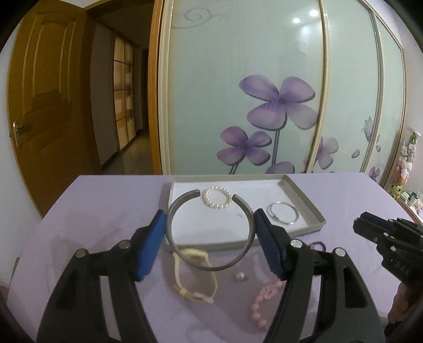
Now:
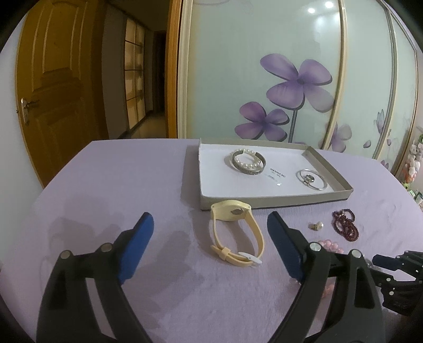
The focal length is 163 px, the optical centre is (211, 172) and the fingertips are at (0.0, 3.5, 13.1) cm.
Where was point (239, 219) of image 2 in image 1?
[200, 262]
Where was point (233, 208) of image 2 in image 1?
[192, 255]
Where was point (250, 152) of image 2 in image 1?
[222, 189]
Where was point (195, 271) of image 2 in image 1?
[161, 304]
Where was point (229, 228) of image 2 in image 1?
[192, 269]
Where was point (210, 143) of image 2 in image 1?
[183, 181]
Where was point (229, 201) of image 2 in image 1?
[188, 249]
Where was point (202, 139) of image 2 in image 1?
[175, 177]
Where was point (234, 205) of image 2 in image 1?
[192, 253]
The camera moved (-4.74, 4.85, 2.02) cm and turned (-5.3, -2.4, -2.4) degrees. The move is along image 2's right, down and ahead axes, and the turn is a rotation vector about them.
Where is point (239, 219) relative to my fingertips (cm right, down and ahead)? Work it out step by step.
Match in image 1: (200, 262)
Lens distortion: too large to triangulate
Depth by eye ≈ 19.8 cm
Right of the camera ≈ 3.6 cm
Down from the camera ≈ 5.9 cm
Offset = (right, down, depth) - fingertips = (3.6, 5.9, 19.8) - (0.0, 3.5, 13.1) = (3.6, 2.4, 6.7) cm
Between the fingers? no
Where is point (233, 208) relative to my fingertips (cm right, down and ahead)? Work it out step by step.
Match in image 1: (192, 255)
Lens distortion: too large to triangulate
Depth by eye ≈ 18.1 cm
Right of the camera ≈ 2.6 cm
Down from the camera ≈ 4.1 cm
Offset = (right, down, depth) - fingertips = (2.6, 4.1, 18.1) - (0.0, 3.5, 13.1) = (2.6, 0.6, 5.0) cm
Between the fingers? no
